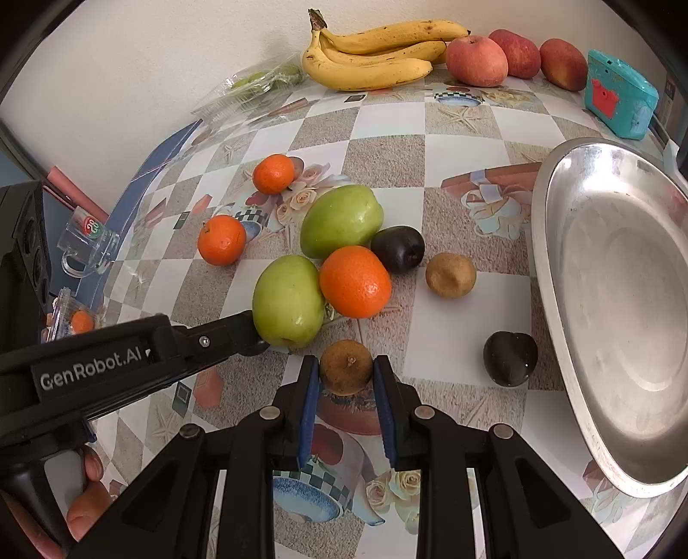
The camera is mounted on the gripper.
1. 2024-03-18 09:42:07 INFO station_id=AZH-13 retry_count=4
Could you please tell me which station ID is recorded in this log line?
AZH-13
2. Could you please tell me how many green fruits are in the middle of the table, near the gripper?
Two green fruits
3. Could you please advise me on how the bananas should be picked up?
Lift the bunch gently by its stem end so that the fruit isn't bruised.
4. Which of the two, the steel tray located at <555, 267> or the surface at <274, 235>, is further from the camera? Reply in plain English.
Ranking the steel tray located at <555, 267> and the surface at <274, 235> by depth, the farther comes out as the surface at <274, 235>.
5. What's the distance to the surface at <473, 456> from the camera position? A rough figure will do. Reply in plain English.
The camera is separated from the surface at <473, 456> by 61 millimetres.
6. quick q: the surface at <235, 252> farther from cam than the small brown fruit located at <346, 367>? Return a boolean.
true
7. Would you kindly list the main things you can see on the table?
Bananas, red and green fruits, orange fruits, brown and dark round fruits, a metal tray, a teal container
